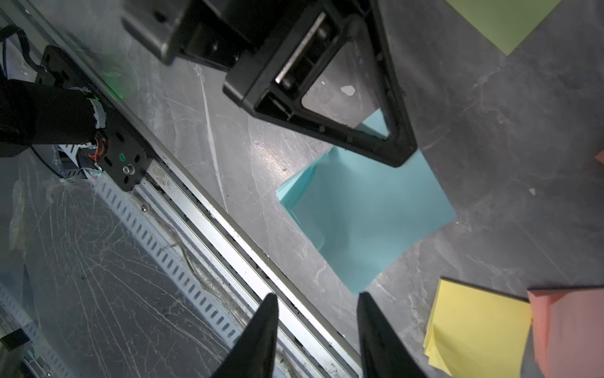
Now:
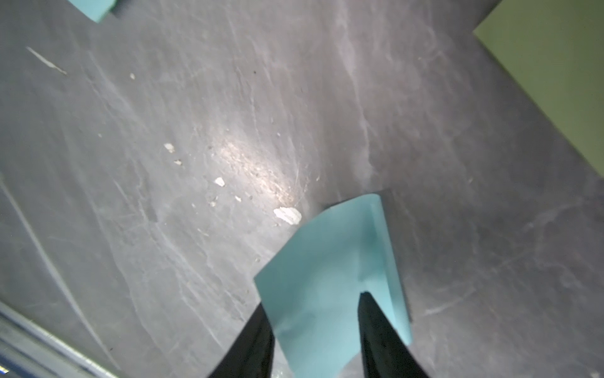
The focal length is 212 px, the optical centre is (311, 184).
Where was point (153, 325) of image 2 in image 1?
[258, 174]
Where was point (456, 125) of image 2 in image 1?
[436, 34]
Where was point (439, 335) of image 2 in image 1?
[435, 167]
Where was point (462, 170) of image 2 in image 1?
[441, 57]
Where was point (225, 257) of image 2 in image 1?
hidden
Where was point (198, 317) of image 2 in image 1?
[287, 166]
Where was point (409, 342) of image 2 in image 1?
[416, 173]
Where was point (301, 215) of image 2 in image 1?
[356, 89]
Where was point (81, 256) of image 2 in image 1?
[229, 126]
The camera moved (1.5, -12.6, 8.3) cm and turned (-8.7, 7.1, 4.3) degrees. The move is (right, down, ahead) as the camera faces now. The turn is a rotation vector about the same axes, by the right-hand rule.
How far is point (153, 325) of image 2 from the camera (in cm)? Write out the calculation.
Match in image 1: (258, 174)
Lens distortion: small, but non-square pixels can throw off triangulation
Depth by eye ≈ 13.9 cm
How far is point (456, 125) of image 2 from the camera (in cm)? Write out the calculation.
Match in image 1: (436, 34)
Lens distortion: small, but non-square pixels can throw off triangulation
Depth by eye ≈ 8.2 cm
